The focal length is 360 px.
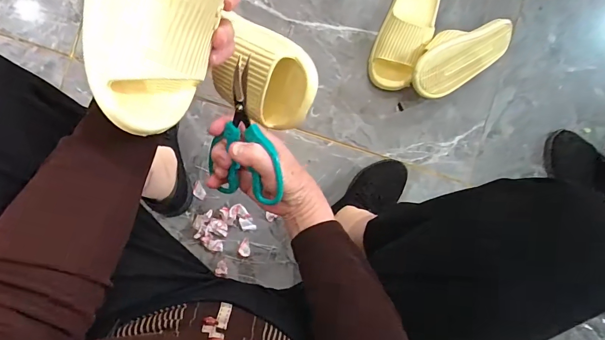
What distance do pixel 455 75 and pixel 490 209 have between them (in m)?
0.374

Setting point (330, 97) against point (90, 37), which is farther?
point (330, 97)

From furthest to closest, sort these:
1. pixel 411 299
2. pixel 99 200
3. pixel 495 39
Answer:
pixel 495 39
pixel 411 299
pixel 99 200

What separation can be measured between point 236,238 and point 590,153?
2.342 feet

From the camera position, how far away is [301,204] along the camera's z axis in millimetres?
379

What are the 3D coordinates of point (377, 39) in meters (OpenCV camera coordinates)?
(0.147, -0.254, 0.699)

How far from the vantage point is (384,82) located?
695 millimetres

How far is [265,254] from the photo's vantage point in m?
0.689

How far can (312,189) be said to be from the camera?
38.1cm

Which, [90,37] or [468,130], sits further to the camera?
[468,130]

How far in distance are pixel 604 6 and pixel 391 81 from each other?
52.6cm

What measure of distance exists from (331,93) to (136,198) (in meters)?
0.463

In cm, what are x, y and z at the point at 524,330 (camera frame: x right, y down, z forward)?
(21.3, 15.4, 34.4)

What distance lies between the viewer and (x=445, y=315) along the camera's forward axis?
0.386 m

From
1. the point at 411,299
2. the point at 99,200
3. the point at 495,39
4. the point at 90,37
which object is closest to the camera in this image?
the point at 90,37

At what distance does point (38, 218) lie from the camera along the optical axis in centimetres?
27.2

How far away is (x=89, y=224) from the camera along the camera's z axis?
287 millimetres

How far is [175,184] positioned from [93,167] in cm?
29.6

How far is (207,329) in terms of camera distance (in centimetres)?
29.9

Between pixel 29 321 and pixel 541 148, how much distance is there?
860 millimetres

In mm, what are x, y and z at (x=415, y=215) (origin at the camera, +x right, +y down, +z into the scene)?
(141, 57, 448)

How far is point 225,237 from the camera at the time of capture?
670mm

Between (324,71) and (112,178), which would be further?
(324,71)
